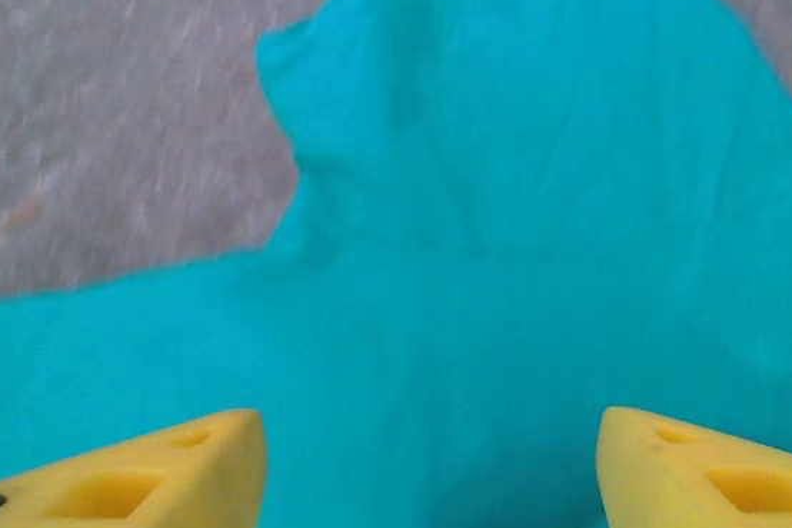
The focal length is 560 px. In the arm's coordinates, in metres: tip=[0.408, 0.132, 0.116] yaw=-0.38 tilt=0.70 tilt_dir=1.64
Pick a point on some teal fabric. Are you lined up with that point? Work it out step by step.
Teal fabric: pixel (571, 208)
Spot straight below the gripper: (530, 377)
Offset right in the picture ≈ 0.015 m
Offset up in the picture ≈ 0.056 m
Picture right, in the arm's axes = (cos(yaw), sin(yaw)) = (cos(-0.38), sin(-0.38)) = (0.929, -0.371)
Picture up, in the arm's axes = (-sin(yaw), cos(yaw)) = (0.371, 0.929)
Move = offset right × picture right + offset up × picture up = 0.015 × (0.929, -0.371) + 0.056 × (0.371, 0.929) = (0.035, 0.046) m
Target = tip + move = (0.408, 0.132) + (0.035, 0.046) = (0.443, 0.178) m
Length of the move = √(0.035² + 0.046²) = 0.058 m
Lined up (within 0.02 m)? 0.058 ≥ 0.02, so no
